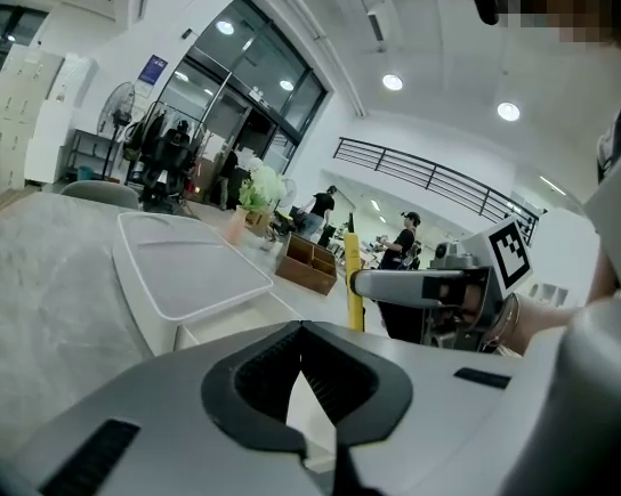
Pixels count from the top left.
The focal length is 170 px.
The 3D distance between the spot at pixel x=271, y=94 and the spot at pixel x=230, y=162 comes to 1.92m.
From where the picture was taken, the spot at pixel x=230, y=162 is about 3.32m away.
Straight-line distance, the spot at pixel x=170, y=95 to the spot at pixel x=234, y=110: 1.32m.
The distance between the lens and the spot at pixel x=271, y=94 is 3.05m.
